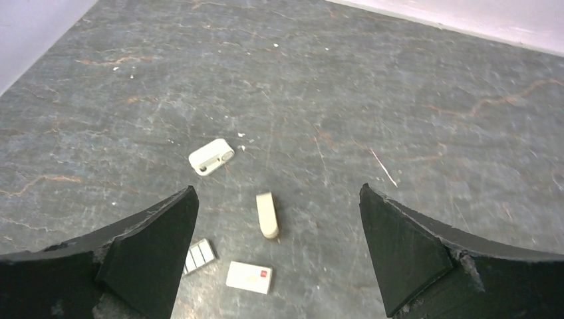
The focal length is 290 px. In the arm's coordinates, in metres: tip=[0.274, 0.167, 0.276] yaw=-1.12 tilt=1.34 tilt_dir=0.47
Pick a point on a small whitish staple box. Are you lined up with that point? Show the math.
Small whitish staple box: pixel (249, 277)
Going straight down, the gripper lands at: (299, 259)
Offset right in the picture ≈ -0.064 m
Offset up in the picture ≈ -0.024 m
Picture right, in the arm's axes = (cos(yaw), sin(yaw)) = (cos(-1.12), sin(-1.12)) = (0.436, -0.900)
Picture up, in the arm's axes = (-sin(yaw), cos(yaw)) = (0.900, 0.436)
Move = offset right × picture right + offset up × picture up = -0.064 × (0.436, -0.900) + (-0.024) × (0.900, 0.436) = (-0.050, 0.047) m
Target = tip + move = (0.274, 0.167) + (-0.050, 0.047) = (0.224, 0.214) m
Distance to move = √((-0.050)² + 0.047²) = 0.069 m
Lined up (within 0.02 m)? 0.069 ≥ 0.02, so no
